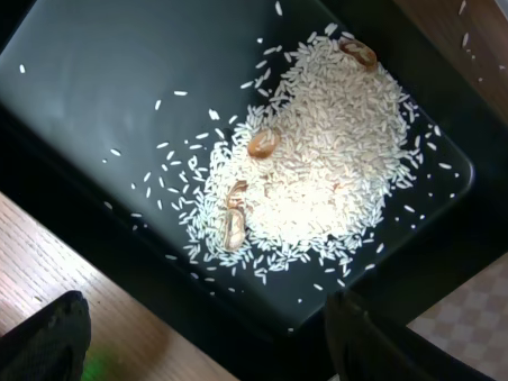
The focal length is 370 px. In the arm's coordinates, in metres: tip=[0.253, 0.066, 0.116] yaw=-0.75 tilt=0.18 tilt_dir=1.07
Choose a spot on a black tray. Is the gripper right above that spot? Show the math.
Black tray: pixel (90, 15)
Spot straight below the gripper: (211, 179)
Error right in the picture ≈ -0.066 m
Error up in the picture ≈ 0.089 m
Picture right, in the arm's axes = (cos(yaw), sin(yaw)) = (cos(-0.75), sin(-0.75)) = (0.732, -0.682)
Picture up, in the arm's axes = (-sin(yaw), cos(yaw)) = (0.682, 0.732)
Move = error right · picture right + error up · picture up = -0.066 · (0.732, -0.682) + 0.089 · (0.682, 0.732) = (0.012, 0.110) m
Goal = tip + move = (0.253, 0.066) + (0.012, 0.110) = (0.265, 0.176) m
Distance to move = √(0.012² + 0.110²) = 0.111 m
Lined up (within 0.02 m)? 0.111 ≥ 0.02, so no
